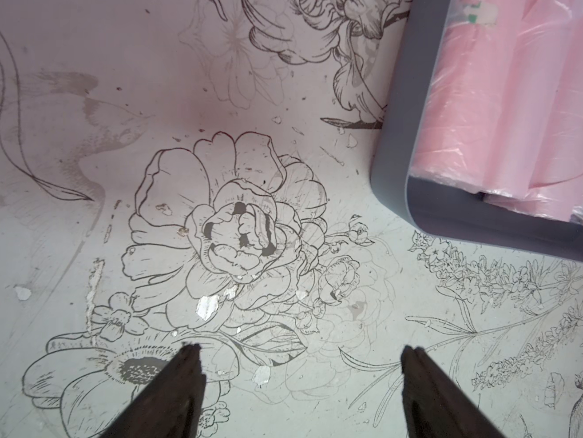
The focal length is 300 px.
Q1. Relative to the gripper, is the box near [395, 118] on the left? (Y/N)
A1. N

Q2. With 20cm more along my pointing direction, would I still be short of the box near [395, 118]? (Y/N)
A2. N

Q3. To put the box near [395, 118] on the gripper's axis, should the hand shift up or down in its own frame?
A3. up

